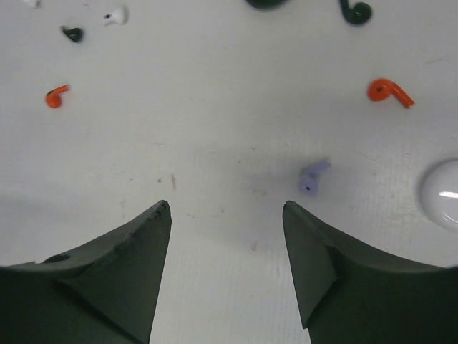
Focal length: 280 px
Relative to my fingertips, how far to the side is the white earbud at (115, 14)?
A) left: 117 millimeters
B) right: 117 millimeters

A)

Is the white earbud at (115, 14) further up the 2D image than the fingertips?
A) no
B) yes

B)

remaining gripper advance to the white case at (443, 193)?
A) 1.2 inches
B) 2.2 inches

A)

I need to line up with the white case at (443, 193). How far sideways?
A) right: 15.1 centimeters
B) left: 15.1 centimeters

A)

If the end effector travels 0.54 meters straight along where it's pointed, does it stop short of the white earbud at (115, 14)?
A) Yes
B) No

B)

